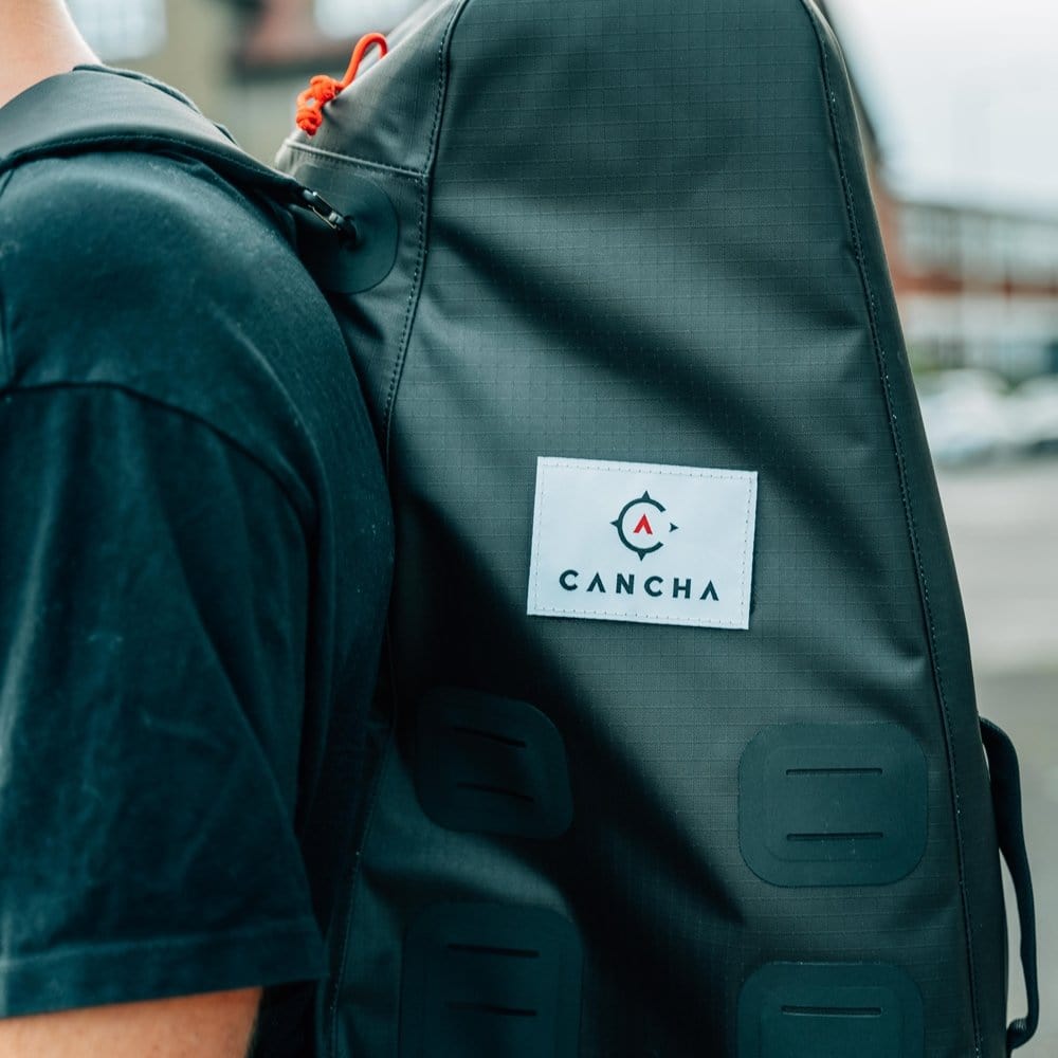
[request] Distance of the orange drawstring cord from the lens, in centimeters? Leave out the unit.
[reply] 75.9
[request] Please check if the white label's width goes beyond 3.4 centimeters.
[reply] yes
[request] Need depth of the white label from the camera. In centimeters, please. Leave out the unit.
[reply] 70.9
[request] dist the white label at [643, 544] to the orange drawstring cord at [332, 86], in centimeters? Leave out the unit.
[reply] 21.7
